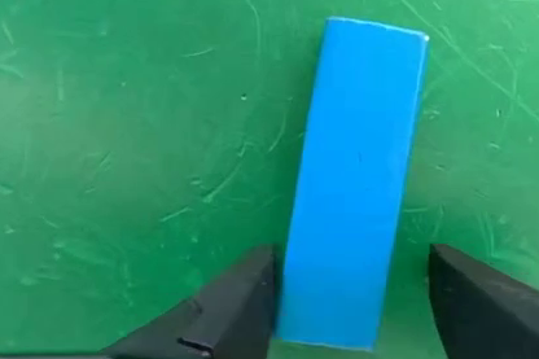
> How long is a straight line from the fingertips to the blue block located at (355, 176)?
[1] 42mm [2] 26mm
[2]
